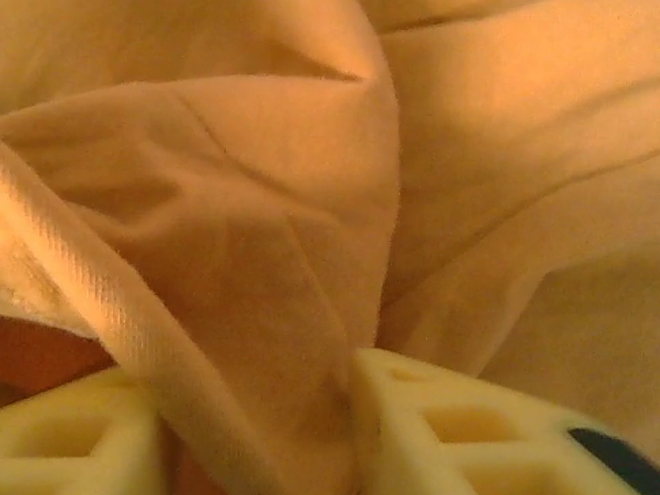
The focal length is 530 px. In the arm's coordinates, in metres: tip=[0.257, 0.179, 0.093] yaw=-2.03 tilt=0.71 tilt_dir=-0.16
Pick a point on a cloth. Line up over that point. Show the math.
Cloth: at (234, 114)
Spot straight below the gripper: (267, 374)
Error right in the picture ≈ -0.007 m
Error up in the picture ≈ 0.050 m
Picture right, in the arm's axes = (cos(yaw), sin(yaw)) = (cos(-2.03), sin(-2.03)) = (-0.443, -0.896)
Picture up, in the arm's axes = (-sin(yaw), cos(yaw)) = (0.896, -0.443)
Move = error right × picture right + error up × picture up = -0.007 × (-0.443, -0.896) + 0.050 × (0.896, -0.443) = (0.048, -0.016) m
Target = tip + move = (0.257, 0.179) + (0.048, -0.016) = (0.305, 0.163) m
Length of the move = √(0.048² + (-0.016)²) = 0.051 m
Lined up to begin with (within 0.02 m)? 0.051 ≥ 0.02, so no
